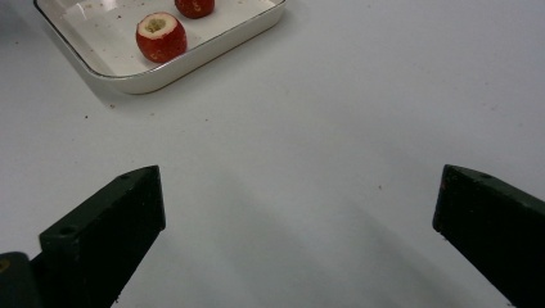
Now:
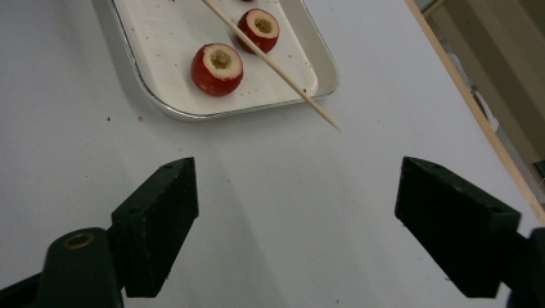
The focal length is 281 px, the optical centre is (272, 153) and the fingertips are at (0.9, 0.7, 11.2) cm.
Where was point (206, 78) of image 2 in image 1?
[148, 46]
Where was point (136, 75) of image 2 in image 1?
[82, 64]
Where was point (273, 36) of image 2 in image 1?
out of view
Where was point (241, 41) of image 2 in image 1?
[181, 11]
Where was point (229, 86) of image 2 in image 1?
[174, 42]
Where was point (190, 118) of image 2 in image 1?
[144, 79]
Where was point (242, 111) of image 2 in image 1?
[194, 49]
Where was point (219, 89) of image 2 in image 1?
[164, 49]
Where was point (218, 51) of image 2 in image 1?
[151, 21]
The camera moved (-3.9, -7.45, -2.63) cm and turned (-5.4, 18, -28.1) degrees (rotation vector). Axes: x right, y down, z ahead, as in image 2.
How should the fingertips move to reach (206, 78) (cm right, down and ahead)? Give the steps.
Same point in image 1: (148, 46)
Lens distortion: small
Corrected for the turn = (148, 46) rotated by (5.4, -18, 28.1) degrees = (111, -91)
Shift in y = -91 - 78 = -169 px
Pixels from centre = -91 - 153 = -244 px
Depth = (focal length * move down - pixels from centre * move ahead) / shift = (281 * (-7.45) - (-244) * (-2.63)) / (-169) = (-2093.45 - 641.72) / (-169) = -2735.17 / (-169) = 16.2 cm
Right of the camera = (x - centre x) * depth / focal length = (206 - 272) * 16.2 / 281 = -3.8 cm
Down from the camera = (y - centre y) * depth / focal length = (78 - 153) * 16.2 / 281 = -4.3 cm
Offset = (right, down, depth) - fingertips = (-3.8, -4.3, 16.2) - (0.9, 0.7, 11.2) = (-4.7, -5.0, 5.0) cm
Between the fingers? no
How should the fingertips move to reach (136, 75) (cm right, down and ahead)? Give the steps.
Same point in image 1: (82, 64)
Lens distortion: small
Corrected for the turn = (82, 64) rotated by (5.4, -18, 28.1) degrees = (7, -135)
Shift in y = -135 - 75 = -210 px
Pixels from centre = -135 - 153 = -288 px
Depth = (focal length * move down - pixels from centre * move ahead) / shift = (281 * (-7.45) - (-288) * (-2.63)) / (-210) = (-2093.45 - 757.44) / (-210) = -2850.89 / (-210) = 13.6 cm
Right of the camera = (x - centre x) * depth / focal length = (136 - 272) * 13.6 / 281 = -6.6 cm
Down from the camera = (y - centre y) * depth / focal length = (75 - 153) * 13.6 / 281 = -3.8 cm
Offset = (right, down, depth) - fingertips = (-6.6, -3.8, 13.6) - (0.9, 0.7, 11.2) = (-7.5, -4.5, 2.4) cm
Between the fingers? no
